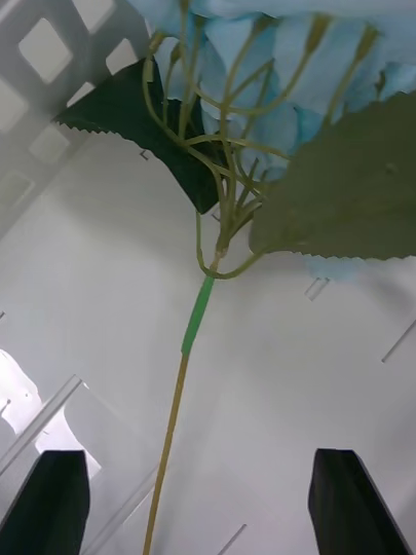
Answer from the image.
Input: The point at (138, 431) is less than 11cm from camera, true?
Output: No.
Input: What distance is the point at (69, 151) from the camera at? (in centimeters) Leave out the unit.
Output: 18.9
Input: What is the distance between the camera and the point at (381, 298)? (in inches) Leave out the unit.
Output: 7.9
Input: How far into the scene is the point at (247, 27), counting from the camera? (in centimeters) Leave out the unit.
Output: 11.8
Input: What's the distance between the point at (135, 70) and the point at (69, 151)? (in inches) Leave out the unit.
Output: 2.0
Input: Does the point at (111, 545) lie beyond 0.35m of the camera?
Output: No.
